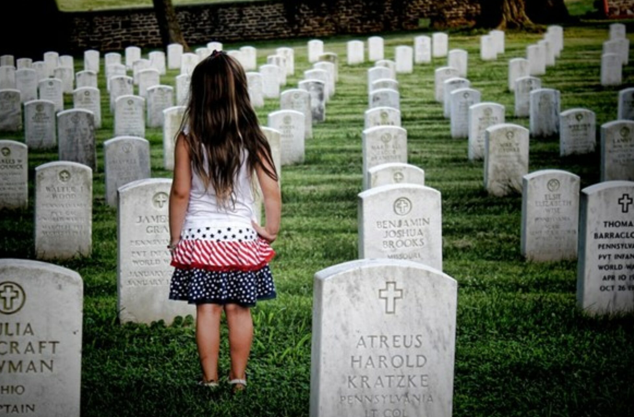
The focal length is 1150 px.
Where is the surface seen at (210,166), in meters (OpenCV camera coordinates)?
(-0.63, -0.25, 6.79)

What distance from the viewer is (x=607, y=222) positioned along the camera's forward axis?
8.95m

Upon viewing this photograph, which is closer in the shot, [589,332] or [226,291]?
[226,291]

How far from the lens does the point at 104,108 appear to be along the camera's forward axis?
86.0ft

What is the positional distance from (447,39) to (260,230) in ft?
96.3

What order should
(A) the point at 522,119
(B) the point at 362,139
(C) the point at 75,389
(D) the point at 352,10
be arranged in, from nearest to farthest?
1. (C) the point at 75,389
2. (B) the point at 362,139
3. (A) the point at 522,119
4. (D) the point at 352,10

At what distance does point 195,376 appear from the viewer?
7754 mm

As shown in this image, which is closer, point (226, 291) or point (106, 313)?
point (226, 291)

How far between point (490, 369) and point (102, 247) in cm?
538

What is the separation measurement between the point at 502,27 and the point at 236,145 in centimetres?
3223

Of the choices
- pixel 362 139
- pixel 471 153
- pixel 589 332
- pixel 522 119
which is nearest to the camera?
pixel 589 332

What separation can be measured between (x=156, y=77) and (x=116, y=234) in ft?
47.6

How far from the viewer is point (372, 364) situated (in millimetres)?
6214

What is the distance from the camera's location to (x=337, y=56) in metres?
34.2

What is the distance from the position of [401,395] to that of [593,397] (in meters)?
1.64

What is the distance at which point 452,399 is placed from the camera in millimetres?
6893

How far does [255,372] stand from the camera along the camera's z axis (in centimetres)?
792

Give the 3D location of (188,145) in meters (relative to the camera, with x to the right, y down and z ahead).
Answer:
(-0.76, -0.37, 6.79)

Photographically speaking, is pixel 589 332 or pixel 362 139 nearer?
pixel 589 332

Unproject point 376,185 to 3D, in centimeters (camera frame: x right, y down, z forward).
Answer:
(58, -22, 1130)

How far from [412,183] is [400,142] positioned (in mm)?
4698

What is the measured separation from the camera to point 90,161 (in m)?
17.3

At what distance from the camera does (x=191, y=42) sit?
42.8 m
